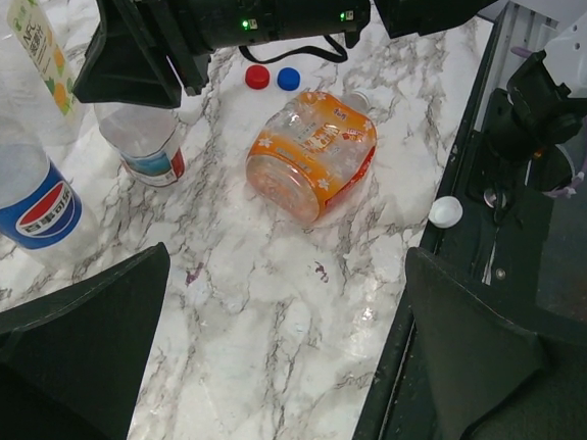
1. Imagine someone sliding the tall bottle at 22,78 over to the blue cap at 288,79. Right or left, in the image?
right
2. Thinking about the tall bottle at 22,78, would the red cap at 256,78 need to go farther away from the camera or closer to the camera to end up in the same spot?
closer
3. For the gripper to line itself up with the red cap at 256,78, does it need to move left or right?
left
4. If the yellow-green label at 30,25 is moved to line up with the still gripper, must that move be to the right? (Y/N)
Y
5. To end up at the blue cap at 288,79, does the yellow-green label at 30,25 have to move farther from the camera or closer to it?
farther
